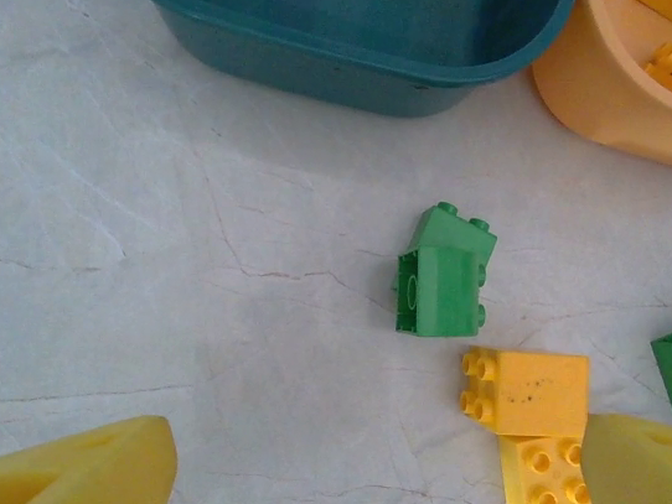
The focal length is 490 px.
Can you tell how far the green brick is from the camera?
(A) 6.8 in
(B) 10.7 in
A
From this photo, how wide is the green brick?
(A) 1.3 in
(B) 0.6 in
A
Find the distance between the worktop and the camera.
(A) 3.8 in
(B) 16.0 in
(C) 7.7 in
C
